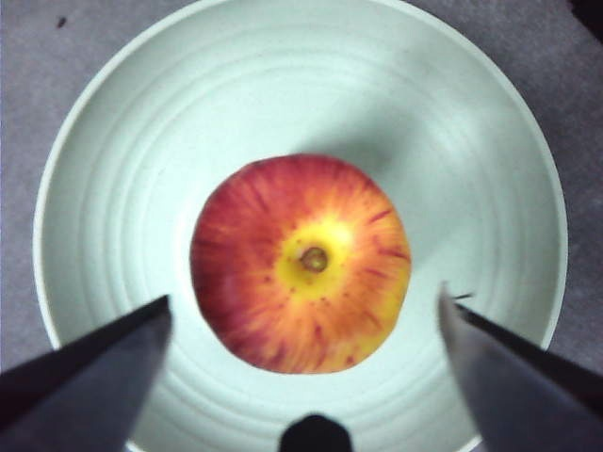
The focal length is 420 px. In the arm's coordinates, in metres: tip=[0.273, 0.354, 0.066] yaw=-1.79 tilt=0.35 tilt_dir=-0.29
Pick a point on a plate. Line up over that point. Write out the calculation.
Plate: pixel (142, 141)
Spot straight below the gripper: (308, 306)
Gap right in the picture ~ -0.065 m
Gap up in the picture ~ 0.056 m
Picture right, in the arm's axes = (cos(yaw), sin(yaw)) = (cos(-1.79), sin(-1.79)) = (-0.217, -0.976)
Picture up, in the arm's axes = (-sin(yaw), cos(yaw)) = (0.976, -0.217)
Move = gap right * picture right + gap up * picture up = -0.065 * (-0.217, -0.976) + 0.056 * (0.976, -0.217) = (0.069, 0.051) m
Target = tip + move = (0.273, 0.354) + (0.069, 0.051) = (0.342, 0.405) m
Distance to move = sqrt(0.069**2 + 0.051**2) = 0.086 m
Lined up to begin with (within 0.02 m)? 0.086 >= 0.02, so no
